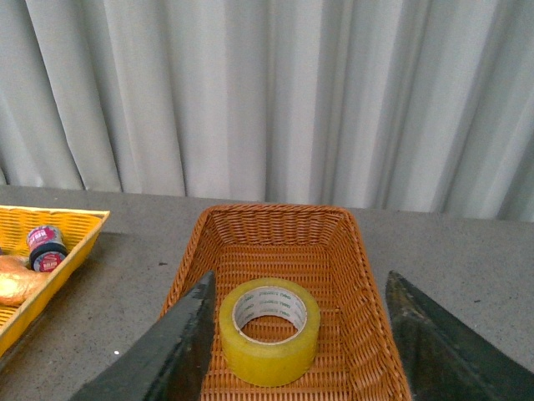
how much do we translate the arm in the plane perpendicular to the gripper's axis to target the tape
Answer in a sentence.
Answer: The gripper is lined up with the tape once it moves 0.8 centimeters left and 22.4 centimeters down.
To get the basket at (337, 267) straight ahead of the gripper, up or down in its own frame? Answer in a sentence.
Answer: For pointing at the basket at (337, 267), the required vertical shift in gripper coordinates is down.
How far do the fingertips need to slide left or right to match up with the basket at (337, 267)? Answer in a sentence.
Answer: In the left-right direction, the basket is displaced from the claw by 9.5 centimeters right.
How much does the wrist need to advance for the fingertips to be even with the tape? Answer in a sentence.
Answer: Looking down the gripper's axis, the fingertips are behind the tape by 13.2 centimeters.
